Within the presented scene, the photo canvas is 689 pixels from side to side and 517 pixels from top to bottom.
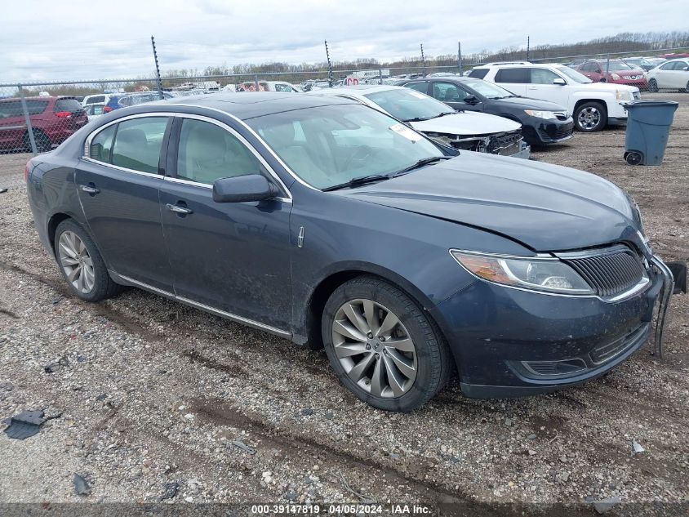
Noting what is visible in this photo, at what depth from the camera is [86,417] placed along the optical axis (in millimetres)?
3327

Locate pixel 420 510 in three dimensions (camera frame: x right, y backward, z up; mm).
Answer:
(342, -2517, -1128)

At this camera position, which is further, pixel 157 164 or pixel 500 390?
pixel 157 164

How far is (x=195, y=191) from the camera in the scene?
3.69m

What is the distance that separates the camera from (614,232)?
9.86 ft

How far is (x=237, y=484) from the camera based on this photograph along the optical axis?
2719 millimetres

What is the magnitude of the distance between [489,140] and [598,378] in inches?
225

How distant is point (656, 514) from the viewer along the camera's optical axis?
7.83 ft

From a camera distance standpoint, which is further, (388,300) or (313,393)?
(313,393)

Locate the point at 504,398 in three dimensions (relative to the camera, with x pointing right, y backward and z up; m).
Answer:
(0.93, -3.26, -0.82)

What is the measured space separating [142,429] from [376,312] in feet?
4.90

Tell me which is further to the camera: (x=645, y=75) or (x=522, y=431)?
(x=645, y=75)

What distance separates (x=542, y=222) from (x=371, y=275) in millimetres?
923

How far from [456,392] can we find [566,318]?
3.19 feet

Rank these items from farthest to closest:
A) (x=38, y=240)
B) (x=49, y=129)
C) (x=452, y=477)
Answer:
(x=49, y=129), (x=38, y=240), (x=452, y=477)

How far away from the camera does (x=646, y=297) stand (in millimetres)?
2954

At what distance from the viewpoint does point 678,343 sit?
3727mm

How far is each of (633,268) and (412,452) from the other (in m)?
1.52

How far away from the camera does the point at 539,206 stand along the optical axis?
10.1 ft

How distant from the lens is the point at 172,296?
4134mm

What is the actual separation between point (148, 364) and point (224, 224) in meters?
1.19

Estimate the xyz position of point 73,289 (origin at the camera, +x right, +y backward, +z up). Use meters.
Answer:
(-2.44, -5.06, -0.28)

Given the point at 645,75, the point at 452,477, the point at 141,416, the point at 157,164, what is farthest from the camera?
the point at 645,75
